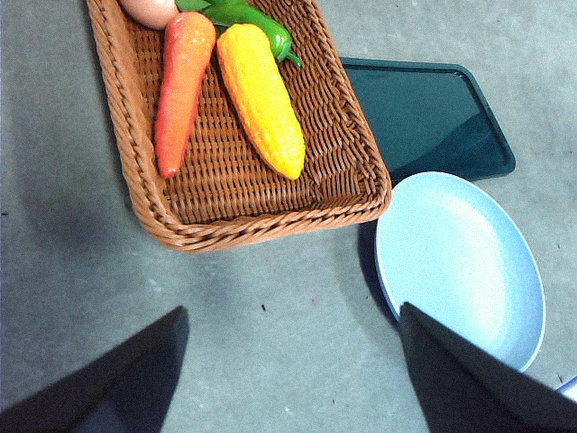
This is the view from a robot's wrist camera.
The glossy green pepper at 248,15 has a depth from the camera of three hundred sixty-eight millimetres.
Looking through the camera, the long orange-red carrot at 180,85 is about three hundred nine millimetres away.
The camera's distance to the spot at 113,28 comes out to two hundred seventy-eight millimetres.
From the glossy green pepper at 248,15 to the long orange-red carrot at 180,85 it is one hundred nine millimetres.
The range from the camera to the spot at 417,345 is one hundred five millimetres.
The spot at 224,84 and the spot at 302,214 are one hundred forty-one millimetres apart.
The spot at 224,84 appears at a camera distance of three hundred forty-four millimetres.
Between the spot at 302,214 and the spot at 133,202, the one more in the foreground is the spot at 133,202.
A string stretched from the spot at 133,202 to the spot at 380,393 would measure two hundred thirty-six millimetres.
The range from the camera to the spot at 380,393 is three hundred twenty-seven millimetres.
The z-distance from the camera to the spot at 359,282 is three hundred sixty millimetres.
